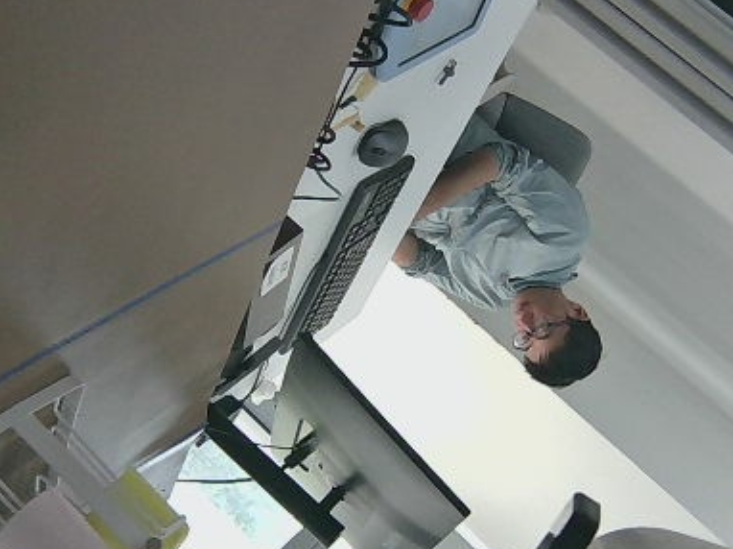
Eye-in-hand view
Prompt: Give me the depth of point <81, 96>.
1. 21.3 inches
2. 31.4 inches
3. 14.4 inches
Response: 1.

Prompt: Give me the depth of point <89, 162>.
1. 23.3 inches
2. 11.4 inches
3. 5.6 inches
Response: 1.

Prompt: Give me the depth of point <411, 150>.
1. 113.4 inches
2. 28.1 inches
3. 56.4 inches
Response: 3.

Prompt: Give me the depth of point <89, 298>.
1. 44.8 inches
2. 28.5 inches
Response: 2.

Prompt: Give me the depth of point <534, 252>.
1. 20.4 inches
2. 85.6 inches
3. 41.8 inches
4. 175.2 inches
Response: 2.

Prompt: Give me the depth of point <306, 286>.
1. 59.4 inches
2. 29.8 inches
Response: 1.

